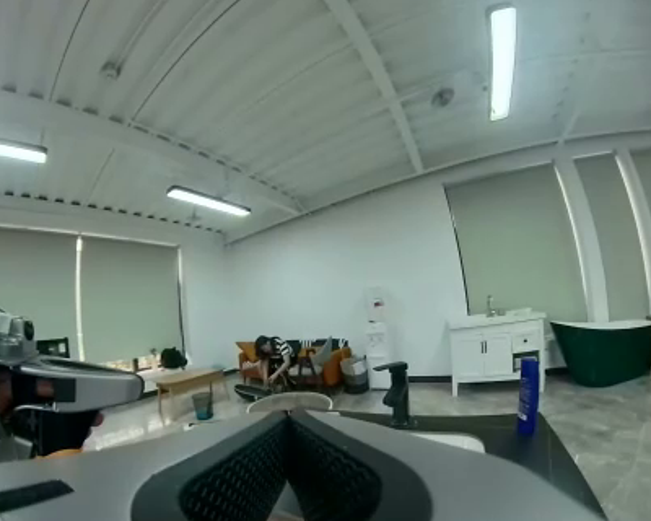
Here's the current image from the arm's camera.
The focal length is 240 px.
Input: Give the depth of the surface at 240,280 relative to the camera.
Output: 440.5 centimetres
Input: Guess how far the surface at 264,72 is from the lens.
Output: 155.2 centimetres
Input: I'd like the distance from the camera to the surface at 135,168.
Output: 213.7 centimetres
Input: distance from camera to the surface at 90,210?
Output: 248.4 centimetres
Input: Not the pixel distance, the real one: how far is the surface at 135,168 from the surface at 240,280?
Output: 270.4 centimetres
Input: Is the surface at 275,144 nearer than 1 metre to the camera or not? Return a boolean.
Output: false
